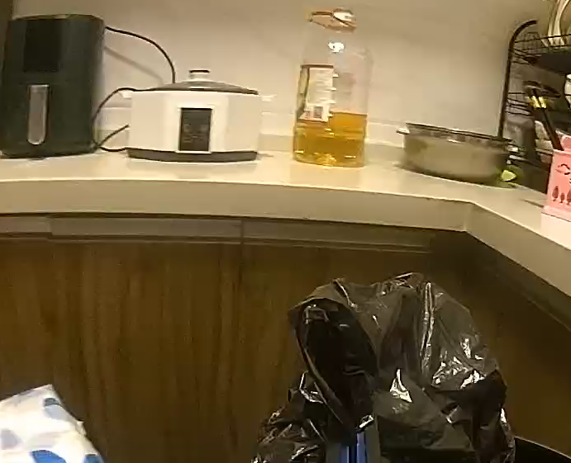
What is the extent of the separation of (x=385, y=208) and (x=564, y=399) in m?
0.37

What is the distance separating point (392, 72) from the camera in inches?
50.17

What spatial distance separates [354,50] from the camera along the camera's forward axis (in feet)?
3.43

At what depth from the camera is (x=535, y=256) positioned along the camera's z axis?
0.56m

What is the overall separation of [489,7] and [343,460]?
144.2 centimetres

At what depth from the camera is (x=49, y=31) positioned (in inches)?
37.31

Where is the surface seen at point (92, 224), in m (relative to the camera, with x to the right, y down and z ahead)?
(-0.290, -0.017, 0.728)

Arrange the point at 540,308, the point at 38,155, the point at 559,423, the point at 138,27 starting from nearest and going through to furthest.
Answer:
the point at 559,423 → the point at 540,308 → the point at 38,155 → the point at 138,27

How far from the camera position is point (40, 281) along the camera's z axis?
2.421 feet

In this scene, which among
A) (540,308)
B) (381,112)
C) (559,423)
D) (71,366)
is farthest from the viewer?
(381,112)

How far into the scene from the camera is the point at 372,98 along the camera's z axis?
1283mm

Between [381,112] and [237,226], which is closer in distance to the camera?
[237,226]

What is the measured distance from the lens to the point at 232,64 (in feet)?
4.02

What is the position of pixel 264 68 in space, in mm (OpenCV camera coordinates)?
(-59, -409, 1238)

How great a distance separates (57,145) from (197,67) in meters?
0.41

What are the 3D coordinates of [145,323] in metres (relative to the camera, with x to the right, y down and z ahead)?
(-0.222, 0.137, 0.769)

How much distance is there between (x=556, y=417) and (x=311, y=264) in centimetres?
41.8

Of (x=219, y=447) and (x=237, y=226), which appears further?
(x=219, y=447)

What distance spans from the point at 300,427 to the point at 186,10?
49.24 inches

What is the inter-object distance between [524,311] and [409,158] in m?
0.62

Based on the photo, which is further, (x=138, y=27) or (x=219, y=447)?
(x=138, y=27)

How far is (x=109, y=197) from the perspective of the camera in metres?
0.71

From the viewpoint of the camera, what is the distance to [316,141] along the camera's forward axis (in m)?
1.07
